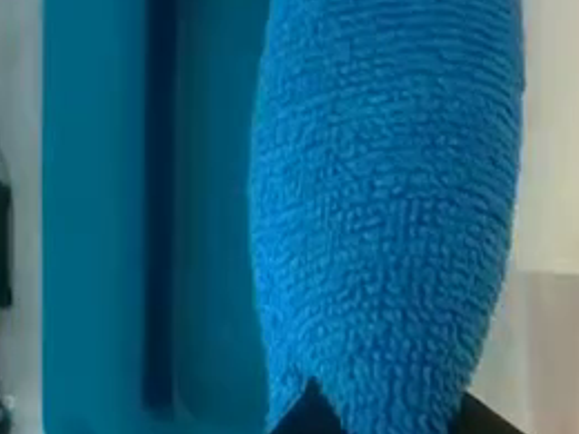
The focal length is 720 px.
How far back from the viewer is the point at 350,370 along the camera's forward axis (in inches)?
3.44

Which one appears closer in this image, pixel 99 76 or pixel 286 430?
pixel 286 430

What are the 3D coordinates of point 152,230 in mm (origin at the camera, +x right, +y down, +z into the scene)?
(-64, 7, 341)

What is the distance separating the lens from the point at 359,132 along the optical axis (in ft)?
0.320

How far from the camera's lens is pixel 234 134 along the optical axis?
31.7 centimetres

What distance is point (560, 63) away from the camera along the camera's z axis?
211mm

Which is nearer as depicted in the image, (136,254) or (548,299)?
(548,299)

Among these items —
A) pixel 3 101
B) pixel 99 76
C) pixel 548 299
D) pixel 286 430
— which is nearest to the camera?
pixel 286 430

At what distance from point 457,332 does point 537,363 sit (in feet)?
0.443

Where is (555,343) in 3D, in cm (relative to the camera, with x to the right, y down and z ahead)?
(7.8, 3.7, 20.6)

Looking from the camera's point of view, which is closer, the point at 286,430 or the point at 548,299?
the point at 286,430

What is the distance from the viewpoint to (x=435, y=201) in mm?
94

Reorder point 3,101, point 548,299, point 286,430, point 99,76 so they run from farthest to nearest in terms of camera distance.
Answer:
1. point 3,101
2. point 99,76
3. point 548,299
4. point 286,430

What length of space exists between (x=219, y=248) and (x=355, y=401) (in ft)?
0.788

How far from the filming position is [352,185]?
9.5cm

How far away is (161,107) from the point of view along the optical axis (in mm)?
346

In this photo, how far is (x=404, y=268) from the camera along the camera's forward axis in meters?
0.091

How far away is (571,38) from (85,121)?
0.209 meters

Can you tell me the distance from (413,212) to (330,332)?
0.74 inches

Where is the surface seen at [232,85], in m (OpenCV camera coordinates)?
(-0.024, -0.056, 0.319)

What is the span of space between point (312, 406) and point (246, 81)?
238mm

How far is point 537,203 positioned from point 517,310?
0.033 metres

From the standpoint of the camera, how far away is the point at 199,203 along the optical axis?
33.3cm
